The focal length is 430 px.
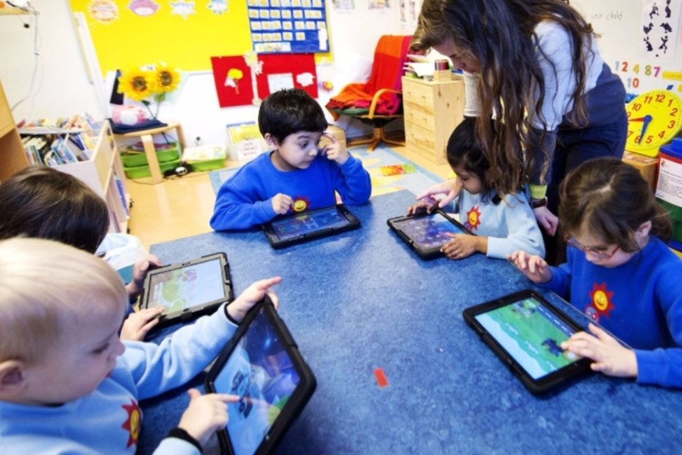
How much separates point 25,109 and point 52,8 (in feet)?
2.81

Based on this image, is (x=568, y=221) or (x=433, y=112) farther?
(x=433, y=112)

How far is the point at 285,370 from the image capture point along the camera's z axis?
54cm

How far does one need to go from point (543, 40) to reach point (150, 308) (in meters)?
1.07

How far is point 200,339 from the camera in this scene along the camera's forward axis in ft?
2.32

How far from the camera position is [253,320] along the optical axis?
668 millimetres

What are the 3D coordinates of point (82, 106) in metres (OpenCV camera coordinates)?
(-2.30, -1.08, 3.84)

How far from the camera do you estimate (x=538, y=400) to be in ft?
1.92

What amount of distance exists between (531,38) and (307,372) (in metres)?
0.95

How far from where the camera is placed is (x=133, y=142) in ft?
13.4

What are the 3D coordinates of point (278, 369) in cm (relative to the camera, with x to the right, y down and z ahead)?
(-8, 18, 55)

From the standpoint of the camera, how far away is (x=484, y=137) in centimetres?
111

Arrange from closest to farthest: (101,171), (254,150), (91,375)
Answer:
(91,375) < (101,171) < (254,150)

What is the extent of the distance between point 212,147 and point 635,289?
3.94 metres

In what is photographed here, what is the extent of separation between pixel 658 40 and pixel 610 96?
1351mm

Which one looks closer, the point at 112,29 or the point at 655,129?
the point at 655,129

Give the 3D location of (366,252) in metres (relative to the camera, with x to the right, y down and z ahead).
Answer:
(0.06, 0.06, 1.05)

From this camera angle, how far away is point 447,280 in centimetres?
89

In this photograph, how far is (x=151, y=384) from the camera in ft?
2.18

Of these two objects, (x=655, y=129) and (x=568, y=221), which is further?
(x=655, y=129)

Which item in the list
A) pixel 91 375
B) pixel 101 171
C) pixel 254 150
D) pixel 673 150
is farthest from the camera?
pixel 254 150

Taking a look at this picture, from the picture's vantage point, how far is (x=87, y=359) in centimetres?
49

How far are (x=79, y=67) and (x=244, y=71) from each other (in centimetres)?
142
